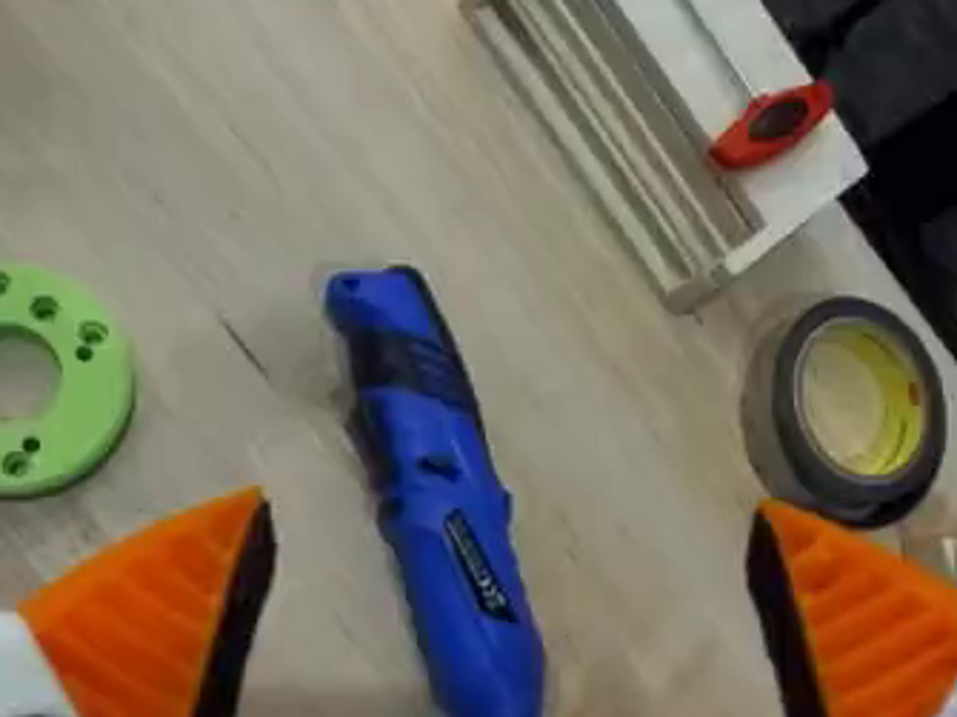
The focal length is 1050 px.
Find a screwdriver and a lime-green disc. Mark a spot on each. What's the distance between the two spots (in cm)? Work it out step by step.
Screwdriver: pixel (438, 544), depth: about 41.3 cm
Lime-green disc: pixel (4, 378), depth: about 40.0 cm
Gap in the image plane: about 17.8 cm
Depth gap = 41.3 - 40.0 = 1.3 cm
Distance = sqrt(gap in the image plane^2 + depth gap^2) = sqrt(17.8^2 + 1.3^2) = 17.8 cm
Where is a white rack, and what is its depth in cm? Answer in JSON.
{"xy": [661, 101], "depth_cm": 48.3}
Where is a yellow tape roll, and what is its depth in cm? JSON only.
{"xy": [849, 401], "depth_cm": 54.5}
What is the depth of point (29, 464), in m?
0.384
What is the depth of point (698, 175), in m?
0.487
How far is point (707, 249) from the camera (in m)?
0.491
